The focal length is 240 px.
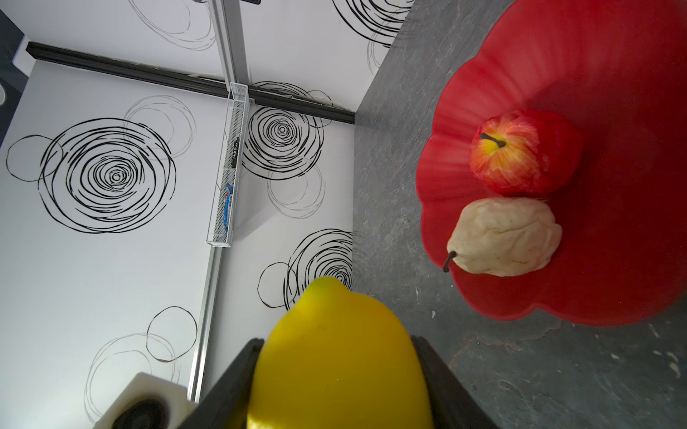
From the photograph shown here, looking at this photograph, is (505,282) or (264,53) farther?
(264,53)

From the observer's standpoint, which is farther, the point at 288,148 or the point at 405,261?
the point at 288,148

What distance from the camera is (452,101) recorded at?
0.942 feet

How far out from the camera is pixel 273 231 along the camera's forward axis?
0.750m

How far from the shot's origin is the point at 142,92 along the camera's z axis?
739 mm

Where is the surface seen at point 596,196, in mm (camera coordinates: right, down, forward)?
(195, -12, 179)

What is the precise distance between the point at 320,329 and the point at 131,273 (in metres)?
0.783

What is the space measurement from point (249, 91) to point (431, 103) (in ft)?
2.088

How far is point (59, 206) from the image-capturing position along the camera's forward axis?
0.624 meters

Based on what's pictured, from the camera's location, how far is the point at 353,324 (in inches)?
2.73

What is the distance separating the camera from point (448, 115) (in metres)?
0.295

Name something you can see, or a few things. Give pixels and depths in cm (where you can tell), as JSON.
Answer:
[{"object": "red fruit bowl", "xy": [632, 111]}, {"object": "yellow lemon", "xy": [335, 352], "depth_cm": 6.5}, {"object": "beige pear", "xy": [506, 237], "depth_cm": 18.3}, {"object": "red apple", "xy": [521, 152], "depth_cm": 17.4}]

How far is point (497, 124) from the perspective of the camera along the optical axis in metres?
0.194

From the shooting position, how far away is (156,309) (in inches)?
24.69

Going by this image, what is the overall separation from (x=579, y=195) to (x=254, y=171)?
75.2 centimetres

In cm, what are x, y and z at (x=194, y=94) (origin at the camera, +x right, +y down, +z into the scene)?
(-45.7, -36.1, 78.0)

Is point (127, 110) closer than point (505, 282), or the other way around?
point (505, 282)

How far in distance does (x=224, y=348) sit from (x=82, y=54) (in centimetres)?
89.2
